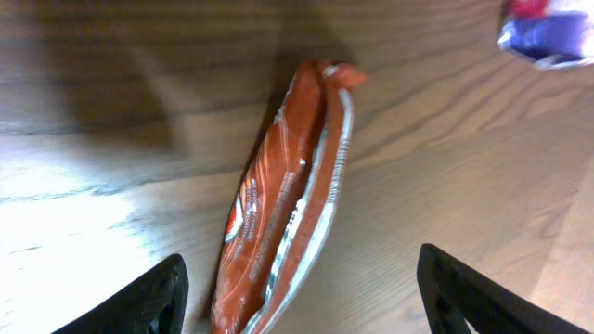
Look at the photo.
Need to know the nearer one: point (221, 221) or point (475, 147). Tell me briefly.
Of point (475, 147) and point (221, 221), the one nearer the lens is point (221, 221).

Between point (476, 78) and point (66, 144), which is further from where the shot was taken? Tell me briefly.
When point (66, 144) and point (476, 78) are compared by camera distance, the farther is point (476, 78).

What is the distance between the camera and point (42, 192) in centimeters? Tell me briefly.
Point (42, 192) has a depth from the camera of 10.7 cm.

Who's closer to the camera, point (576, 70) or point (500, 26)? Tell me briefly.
Looking at point (576, 70) and point (500, 26), what sits nearer the lens is point (500, 26).

